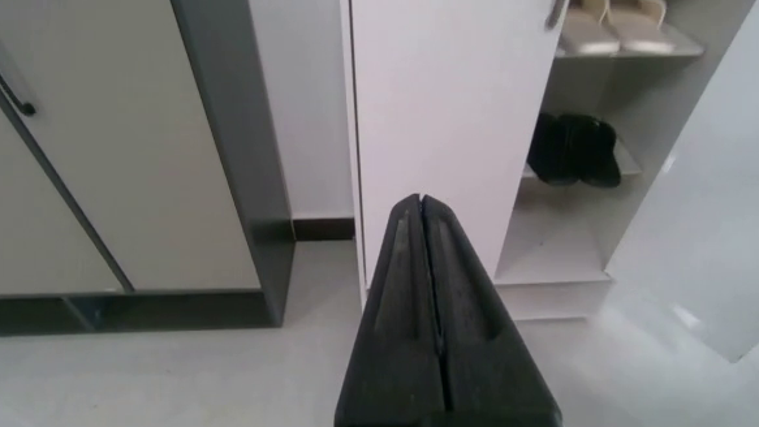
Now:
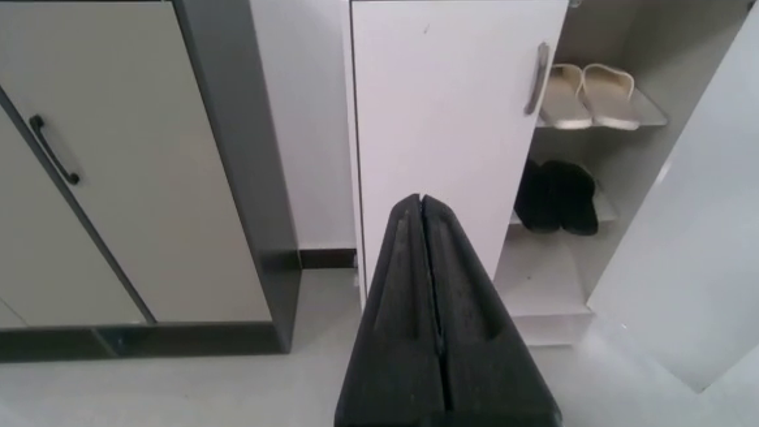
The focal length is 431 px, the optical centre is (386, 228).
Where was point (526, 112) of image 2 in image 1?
[547, 26]
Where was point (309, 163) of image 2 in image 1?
[302, 119]
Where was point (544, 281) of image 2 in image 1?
[558, 248]
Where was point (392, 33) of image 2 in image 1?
out of view
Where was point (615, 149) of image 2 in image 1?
[637, 94]
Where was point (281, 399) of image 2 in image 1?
[273, 375]
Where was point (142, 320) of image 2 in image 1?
[118, 288]
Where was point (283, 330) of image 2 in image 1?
[274, 302]
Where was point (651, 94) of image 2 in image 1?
[683, 24]
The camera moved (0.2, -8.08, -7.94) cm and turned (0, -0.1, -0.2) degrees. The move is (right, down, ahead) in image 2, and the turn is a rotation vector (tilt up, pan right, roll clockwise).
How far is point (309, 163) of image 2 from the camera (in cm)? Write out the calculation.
Same point in image 1: (302, 119)
Lens distortion: small
Corrected for the turn = (302, 119) rotated by (0, 0.1, 0.2) degrees = (303, 119)
Disparity in y = 119 − 163 = -44 px
Pixels from centre = 119 − 228 = -109 px
Depth = (focal length × move down − pixels from centre × move ahead) / disparity = (431 × (-8.08) − (-109) × (-7.94)) / (-44) = (-3482.48 − 865.46) / (-44) = -4347.94 / (-44) = 98.8 cm
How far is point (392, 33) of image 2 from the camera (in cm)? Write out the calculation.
Same point in image 1: out of view, so can't triangulate
Depth ≈ 49.3 cm
